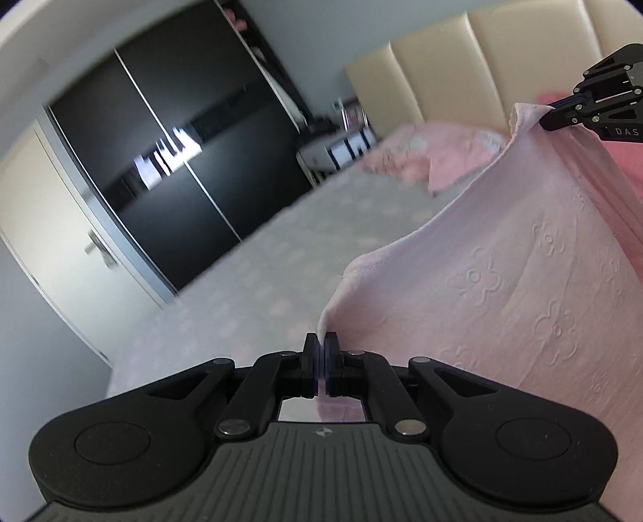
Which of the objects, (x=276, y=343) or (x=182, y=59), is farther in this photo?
(x=182, y=59)

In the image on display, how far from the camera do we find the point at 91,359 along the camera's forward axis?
5.947 feet

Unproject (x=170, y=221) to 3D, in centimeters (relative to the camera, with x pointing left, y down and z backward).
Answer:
(115.3, -34.9, -204.7)

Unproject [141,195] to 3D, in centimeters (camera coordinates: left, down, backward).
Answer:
(135.2, -54.1, -190.0)

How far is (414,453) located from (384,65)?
153.6 cm

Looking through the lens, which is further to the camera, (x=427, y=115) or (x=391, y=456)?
(x=427, y=115)

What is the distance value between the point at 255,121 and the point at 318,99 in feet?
1.671

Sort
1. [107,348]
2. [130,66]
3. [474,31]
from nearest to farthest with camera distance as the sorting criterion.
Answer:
[474,31] < [130,66] < [107,348]

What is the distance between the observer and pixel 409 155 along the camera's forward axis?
1.070 metres

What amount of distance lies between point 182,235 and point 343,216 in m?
1.524

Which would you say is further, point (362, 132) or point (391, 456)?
point (362, 132)

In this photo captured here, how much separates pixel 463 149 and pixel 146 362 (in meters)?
1.430

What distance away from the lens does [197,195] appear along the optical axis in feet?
6.835

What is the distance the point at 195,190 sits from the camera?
81.38 inches

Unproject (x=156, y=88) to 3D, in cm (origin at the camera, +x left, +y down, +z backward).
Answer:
(124.2, -133.7, -168.8)

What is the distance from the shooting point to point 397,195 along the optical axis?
1.031 meters

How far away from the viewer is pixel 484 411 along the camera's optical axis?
61 mm

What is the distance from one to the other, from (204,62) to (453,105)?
185.6 centimetres

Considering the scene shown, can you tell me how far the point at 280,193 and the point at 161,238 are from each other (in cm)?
100.0

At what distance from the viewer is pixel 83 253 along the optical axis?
1.742 meters

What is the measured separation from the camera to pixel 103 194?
5.774 ft

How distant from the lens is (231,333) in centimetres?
86.2

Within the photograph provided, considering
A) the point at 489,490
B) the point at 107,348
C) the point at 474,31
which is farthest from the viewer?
the point at 107,348
